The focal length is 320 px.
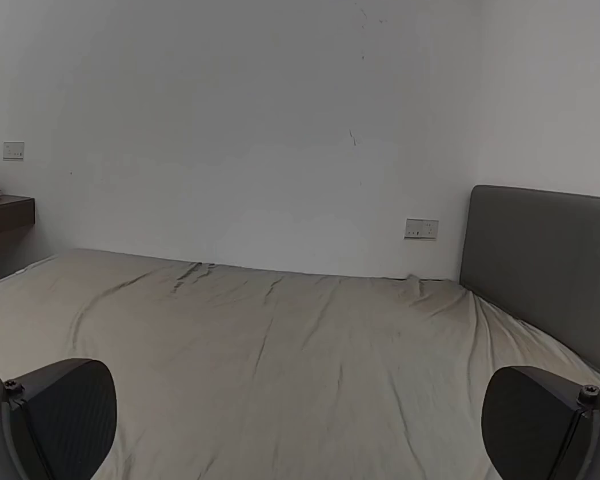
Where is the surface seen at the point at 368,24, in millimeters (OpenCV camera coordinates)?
(326, -1002, 1277)

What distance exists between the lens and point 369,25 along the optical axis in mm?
1279

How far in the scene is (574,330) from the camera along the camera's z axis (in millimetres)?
780

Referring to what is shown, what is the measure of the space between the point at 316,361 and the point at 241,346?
0.205m

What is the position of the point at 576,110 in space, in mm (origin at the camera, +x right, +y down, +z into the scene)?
(991, -430, 814)

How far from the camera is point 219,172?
1.390m

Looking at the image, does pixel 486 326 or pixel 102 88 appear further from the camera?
pixel 102 88

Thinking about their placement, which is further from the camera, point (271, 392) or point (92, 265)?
point (92, 265)

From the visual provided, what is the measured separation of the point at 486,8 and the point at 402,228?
1.280 m

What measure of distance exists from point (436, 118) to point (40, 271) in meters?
1.884

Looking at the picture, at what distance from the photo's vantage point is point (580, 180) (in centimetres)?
83.5

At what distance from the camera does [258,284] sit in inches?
51.92

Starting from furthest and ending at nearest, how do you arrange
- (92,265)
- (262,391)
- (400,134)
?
1. (400,134)
2. (92,265)
3. (262,391)

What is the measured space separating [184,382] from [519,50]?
1737mm

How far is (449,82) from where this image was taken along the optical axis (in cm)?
136.3

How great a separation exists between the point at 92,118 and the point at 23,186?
58.4cm

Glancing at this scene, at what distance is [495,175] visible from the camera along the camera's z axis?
1335 mm

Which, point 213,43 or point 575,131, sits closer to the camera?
point 575,131

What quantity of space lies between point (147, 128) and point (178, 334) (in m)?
0.963

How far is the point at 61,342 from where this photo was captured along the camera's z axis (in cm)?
68.2

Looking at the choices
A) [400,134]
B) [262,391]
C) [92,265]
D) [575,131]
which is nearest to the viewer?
[262,391]

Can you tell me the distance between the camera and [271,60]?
1292mm

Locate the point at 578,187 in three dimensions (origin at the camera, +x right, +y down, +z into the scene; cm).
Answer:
(96.7, -15.3, 84.7)
